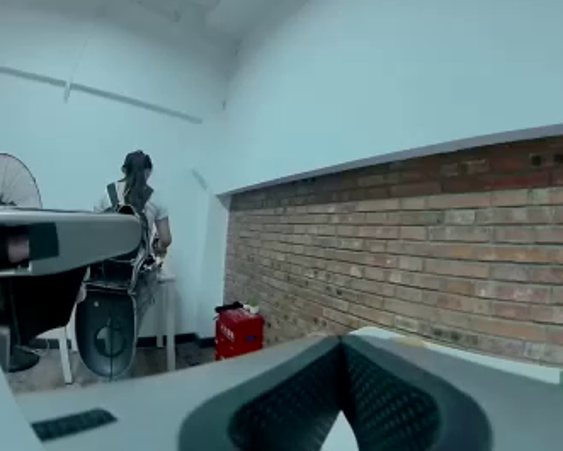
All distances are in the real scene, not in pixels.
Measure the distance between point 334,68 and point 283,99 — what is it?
0.455 m

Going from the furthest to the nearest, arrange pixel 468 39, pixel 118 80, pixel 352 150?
pixel 118 80 → pixel 352 150 → pixel 468 39

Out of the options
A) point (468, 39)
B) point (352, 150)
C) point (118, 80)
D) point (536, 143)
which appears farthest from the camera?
point (118, 80)

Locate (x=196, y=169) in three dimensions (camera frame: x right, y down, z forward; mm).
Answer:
(-797, -508, 2369)

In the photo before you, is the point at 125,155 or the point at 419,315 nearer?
the point at 419,315

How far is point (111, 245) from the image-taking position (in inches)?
6.45

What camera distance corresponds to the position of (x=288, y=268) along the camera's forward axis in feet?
5.052

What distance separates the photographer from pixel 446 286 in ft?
2.429

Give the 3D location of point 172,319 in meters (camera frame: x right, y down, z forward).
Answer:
(-0.789, 0.662, 1.797)

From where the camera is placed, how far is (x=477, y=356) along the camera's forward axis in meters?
0.600

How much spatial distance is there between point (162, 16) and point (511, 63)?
3.008m

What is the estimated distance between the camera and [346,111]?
103.0cm

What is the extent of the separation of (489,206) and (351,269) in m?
0.644

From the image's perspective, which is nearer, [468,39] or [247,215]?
[468,39]

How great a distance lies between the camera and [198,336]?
92.29 inches

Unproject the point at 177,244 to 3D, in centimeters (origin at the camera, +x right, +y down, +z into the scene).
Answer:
(-93.0, 17.0, 231.0)

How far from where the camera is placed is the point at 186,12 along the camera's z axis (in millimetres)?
2197

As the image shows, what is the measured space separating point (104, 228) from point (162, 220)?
1509 millimetres

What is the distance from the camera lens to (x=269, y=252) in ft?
5.712

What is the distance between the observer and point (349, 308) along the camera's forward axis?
3.627ft

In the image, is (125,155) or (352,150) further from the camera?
(125,155)

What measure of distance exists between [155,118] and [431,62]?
2283mm

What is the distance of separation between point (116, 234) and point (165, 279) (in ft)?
5.781
